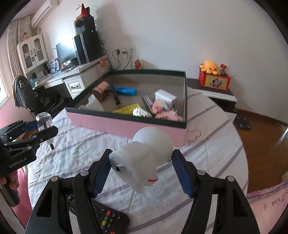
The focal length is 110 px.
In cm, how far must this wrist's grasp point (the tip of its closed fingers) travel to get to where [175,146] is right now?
8.3

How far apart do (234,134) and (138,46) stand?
1248mm

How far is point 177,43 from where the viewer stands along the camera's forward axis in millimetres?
902

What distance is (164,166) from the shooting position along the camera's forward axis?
0.163m

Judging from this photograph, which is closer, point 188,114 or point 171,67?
point 188,114

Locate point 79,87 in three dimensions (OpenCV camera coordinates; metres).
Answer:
(-0.634, -0.361, 0.952)

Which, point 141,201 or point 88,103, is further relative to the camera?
point 88,103

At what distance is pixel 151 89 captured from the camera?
0.340m

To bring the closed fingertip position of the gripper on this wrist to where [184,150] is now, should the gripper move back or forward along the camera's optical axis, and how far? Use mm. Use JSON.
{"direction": "forward", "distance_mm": 50}

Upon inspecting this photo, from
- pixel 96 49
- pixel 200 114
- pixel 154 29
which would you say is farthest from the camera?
pixel 96 49

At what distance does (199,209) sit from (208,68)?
3.764 feet

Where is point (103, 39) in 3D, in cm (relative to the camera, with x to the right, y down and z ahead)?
(-47.4, -102.9, 102.7)

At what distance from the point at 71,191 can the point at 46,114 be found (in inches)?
6.16

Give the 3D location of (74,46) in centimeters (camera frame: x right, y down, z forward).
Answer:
(-72.9, -83.1, 81.4)

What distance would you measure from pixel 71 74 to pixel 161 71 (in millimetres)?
981

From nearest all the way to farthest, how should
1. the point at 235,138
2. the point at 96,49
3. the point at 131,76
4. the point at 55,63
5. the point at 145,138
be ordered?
1. the point at 145,138
2. the point at 235,138
3. the point at 131,76
4. the point at 96,49
5. the point at 55,63

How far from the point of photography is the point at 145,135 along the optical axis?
0.108m

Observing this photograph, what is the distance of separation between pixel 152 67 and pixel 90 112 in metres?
1.180

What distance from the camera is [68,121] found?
27.6 cm

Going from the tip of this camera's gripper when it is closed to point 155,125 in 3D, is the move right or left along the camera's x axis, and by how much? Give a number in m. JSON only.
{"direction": "right", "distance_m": 0.019}

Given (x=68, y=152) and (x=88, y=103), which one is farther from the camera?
(x=88, y=103)

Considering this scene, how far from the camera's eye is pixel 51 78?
3.531 feet

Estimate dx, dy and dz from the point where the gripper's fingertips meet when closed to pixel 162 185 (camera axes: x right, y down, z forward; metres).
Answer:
(0.029, 0.053, 0.012)

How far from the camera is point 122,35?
38.01 inches

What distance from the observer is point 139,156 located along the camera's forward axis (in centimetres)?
8.7

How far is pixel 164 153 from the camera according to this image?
0.103 meters

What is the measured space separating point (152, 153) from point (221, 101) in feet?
3.564
